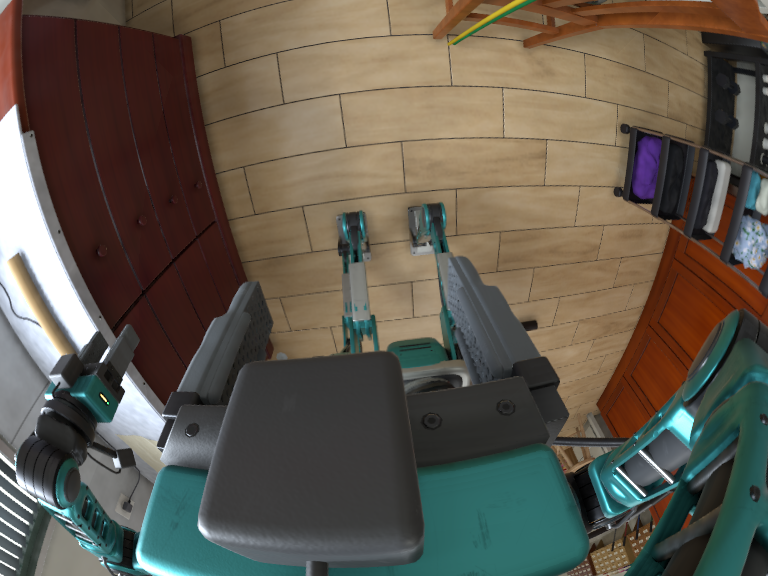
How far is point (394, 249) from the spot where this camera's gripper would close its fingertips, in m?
1.133

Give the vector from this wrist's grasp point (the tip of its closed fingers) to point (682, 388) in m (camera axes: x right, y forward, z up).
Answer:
(0.274, 0.015, -0.085)

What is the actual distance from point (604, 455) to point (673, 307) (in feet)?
5.945

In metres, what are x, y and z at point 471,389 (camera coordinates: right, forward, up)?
(0.021, 0.071, -0.025)

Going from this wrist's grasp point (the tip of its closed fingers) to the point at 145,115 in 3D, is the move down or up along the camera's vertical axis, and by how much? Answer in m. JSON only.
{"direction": "up", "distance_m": 0.481}

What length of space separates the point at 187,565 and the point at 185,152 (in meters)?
1.126

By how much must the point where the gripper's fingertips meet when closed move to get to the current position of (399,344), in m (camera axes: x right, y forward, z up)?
(0.046, 0.473, -0.113)

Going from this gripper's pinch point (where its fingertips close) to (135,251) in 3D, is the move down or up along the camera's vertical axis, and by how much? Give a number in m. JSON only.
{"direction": "up", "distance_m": 0.093}

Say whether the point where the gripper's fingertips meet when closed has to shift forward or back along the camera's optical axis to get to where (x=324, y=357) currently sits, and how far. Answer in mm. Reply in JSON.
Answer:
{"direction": "back", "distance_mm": 102}

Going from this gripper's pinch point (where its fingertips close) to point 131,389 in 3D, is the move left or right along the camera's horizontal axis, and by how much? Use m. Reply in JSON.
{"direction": "left", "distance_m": 0.556}

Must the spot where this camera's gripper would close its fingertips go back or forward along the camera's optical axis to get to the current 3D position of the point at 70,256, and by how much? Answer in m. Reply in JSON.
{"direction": "forward", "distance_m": 0.208}

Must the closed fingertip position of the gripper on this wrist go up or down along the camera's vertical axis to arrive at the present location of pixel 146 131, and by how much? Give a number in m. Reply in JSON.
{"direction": "up", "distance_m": 0.435}

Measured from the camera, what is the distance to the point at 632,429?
5.433 ft

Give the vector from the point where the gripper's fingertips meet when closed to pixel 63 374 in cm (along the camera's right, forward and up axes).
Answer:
(-31.7, 3.4, -8.7)

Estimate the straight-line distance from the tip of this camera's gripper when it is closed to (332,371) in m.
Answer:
0.106

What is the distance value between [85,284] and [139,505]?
0.994 metres

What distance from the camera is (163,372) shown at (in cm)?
65.9

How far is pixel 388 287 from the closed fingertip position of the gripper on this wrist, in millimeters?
1218

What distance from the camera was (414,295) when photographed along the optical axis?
4.619ft

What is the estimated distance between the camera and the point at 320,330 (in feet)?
4.863
